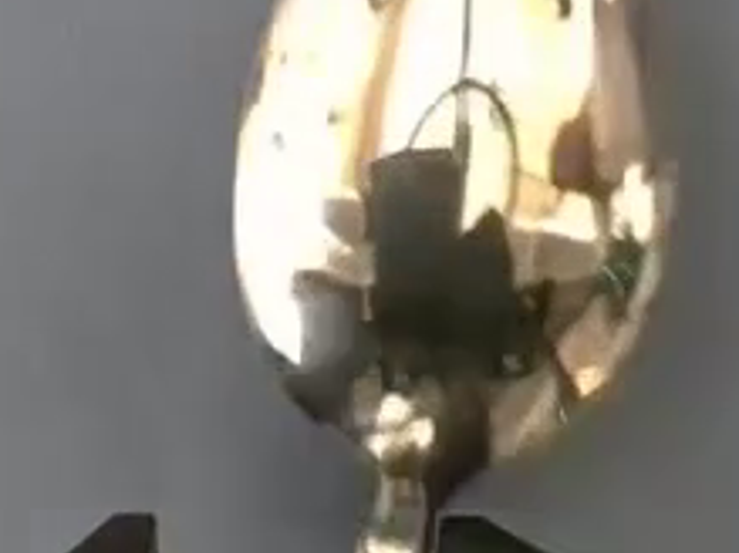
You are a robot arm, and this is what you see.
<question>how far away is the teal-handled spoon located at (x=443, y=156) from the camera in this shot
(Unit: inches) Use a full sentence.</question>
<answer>The depth of the teal-handled spoon located at (x=443, y=156) is 3.9 in.</answer>
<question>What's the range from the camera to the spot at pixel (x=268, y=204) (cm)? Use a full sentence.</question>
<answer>From the lens, the spot at pixel (x=268, y=204) is about 10.1 cm away.</answer>
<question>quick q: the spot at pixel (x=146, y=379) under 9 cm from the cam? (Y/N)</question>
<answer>N</answer>
